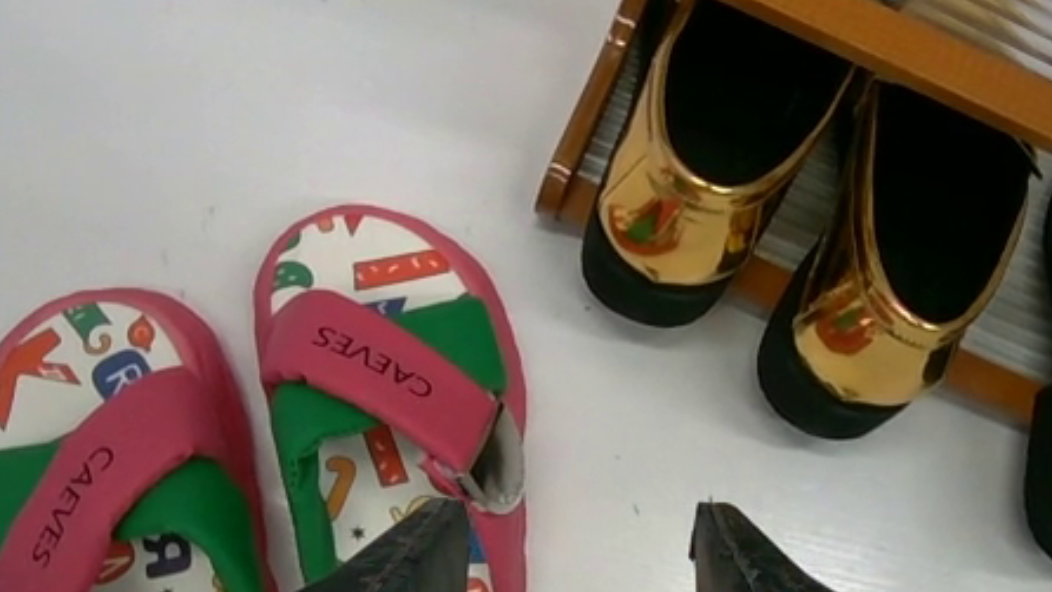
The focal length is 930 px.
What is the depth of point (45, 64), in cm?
43.1
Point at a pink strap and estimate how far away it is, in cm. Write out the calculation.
Location: (333, 345)
Edges: (272, 324), (492, 427)
Apparent size = √((492 - 272)² + (427 - 324)²) = 243 px
Physical size ≈ 9.2 cm
Depth = focal length × physical size / apparent size = 930 × 9.2 / 243 = 35.2 cm
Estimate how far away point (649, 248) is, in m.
0.37
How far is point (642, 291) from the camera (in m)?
0.40
